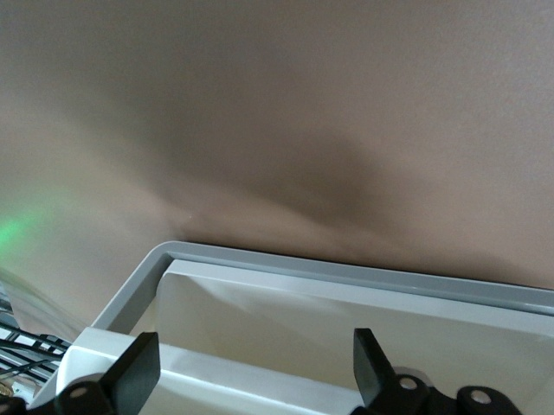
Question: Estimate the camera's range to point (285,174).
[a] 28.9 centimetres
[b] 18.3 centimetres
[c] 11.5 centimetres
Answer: b

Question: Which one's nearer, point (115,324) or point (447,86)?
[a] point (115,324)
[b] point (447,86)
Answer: b

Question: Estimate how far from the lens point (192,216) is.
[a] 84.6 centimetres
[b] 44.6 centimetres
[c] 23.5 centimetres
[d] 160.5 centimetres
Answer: c

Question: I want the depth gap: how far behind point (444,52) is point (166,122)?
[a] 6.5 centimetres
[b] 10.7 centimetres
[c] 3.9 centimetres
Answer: a

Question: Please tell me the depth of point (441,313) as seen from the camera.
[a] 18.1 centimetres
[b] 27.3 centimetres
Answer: a

